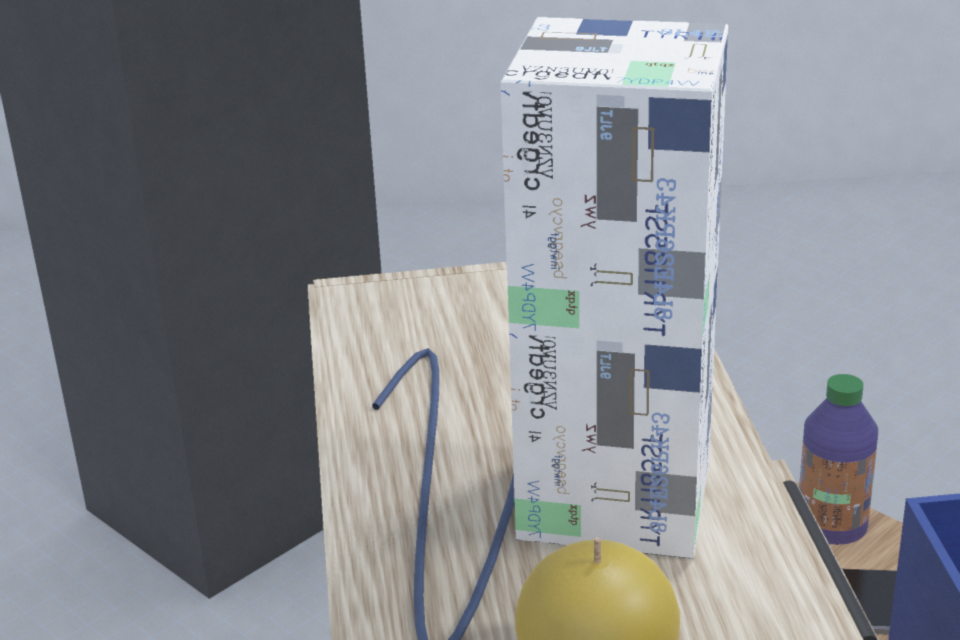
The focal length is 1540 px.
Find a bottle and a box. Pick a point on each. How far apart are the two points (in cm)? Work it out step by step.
Bottle: pixel (840, 461), depth ≈ 129.4 cm
Box: pixel (613, 276), depth ≈ 59.1 cm
Difference in the image plane ≈ 28.6 cm
Depth difference = 129.4 − 59.1 = 70.3 cm
Straight-line distance = √(difference in the image plane² + depth difference²) = √(28.6² + 70.3²) = 75.9 cm
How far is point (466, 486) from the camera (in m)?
0.70
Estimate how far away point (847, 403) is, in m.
1.28
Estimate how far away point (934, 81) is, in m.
3.96
